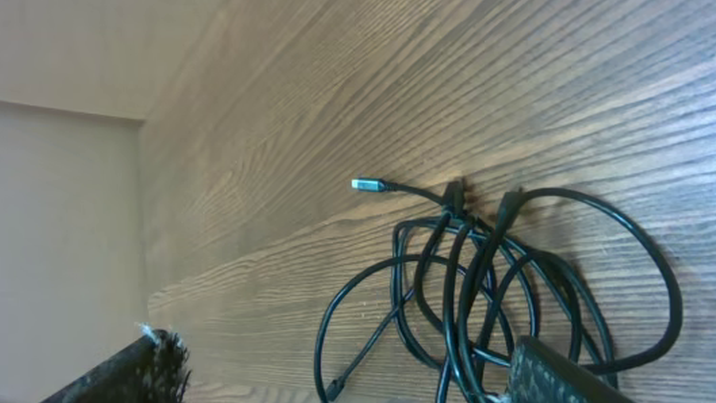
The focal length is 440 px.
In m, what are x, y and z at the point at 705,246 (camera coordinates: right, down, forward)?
(0.162, 0.021, 0.205)

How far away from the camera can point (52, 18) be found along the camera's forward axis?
24.44 inches

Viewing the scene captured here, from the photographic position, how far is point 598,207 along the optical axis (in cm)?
23.5

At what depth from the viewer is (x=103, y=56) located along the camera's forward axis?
2.361 feet

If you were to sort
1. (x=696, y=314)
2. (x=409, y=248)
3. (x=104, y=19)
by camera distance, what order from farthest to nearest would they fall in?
1. (x=104, y=19)
2. (x=409, y=248)
3. (x=696, y=314)

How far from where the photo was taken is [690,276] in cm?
20.9

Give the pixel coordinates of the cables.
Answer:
(490, 291)

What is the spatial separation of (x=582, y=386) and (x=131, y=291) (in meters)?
0.973

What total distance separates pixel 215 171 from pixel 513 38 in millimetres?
486

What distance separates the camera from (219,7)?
64.6cm

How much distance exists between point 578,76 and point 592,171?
2.17 inches

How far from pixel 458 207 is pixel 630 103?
11.5 centimetres

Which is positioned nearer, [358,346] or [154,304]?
[358,346]

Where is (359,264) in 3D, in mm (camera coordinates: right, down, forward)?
(1, 56, 393)

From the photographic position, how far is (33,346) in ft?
2.515

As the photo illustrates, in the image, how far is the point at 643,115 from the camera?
8.86 inches

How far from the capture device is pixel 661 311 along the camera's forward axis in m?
0.218

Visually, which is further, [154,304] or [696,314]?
[154,304]
